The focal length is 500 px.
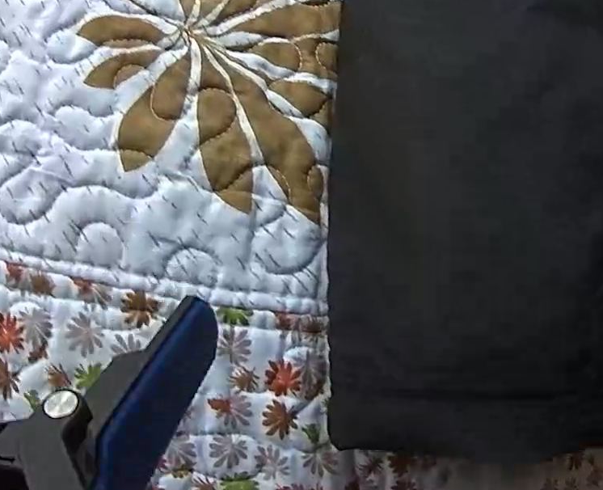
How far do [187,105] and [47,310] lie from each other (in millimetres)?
95

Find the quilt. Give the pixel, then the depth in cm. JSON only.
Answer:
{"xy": [88, 90], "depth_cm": 17.6}

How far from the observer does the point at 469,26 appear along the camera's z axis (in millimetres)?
165

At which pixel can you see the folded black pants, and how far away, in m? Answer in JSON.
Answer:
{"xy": [516, 154], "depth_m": 0.153}

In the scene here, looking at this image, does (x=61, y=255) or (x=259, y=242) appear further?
(x=259, y=242)

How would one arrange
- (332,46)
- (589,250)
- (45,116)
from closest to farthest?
(589,250), (45,116), (332,46)

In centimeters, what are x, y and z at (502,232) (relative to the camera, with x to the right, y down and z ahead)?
(6.3, -0.3, 14.8)

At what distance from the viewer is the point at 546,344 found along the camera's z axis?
144mm

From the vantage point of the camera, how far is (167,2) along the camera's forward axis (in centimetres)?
19.5

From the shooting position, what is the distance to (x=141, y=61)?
186 millimetres

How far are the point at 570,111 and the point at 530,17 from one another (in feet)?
0.136

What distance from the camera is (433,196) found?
0.156 meters

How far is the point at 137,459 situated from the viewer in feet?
0.272

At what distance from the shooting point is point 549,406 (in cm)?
14.7

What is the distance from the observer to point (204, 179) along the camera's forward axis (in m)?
0.183

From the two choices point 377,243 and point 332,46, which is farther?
point 332,46

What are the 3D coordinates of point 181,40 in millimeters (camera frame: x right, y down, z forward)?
(-54, -83, 193)

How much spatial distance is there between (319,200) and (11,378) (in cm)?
13.8

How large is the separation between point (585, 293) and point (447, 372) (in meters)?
0.053
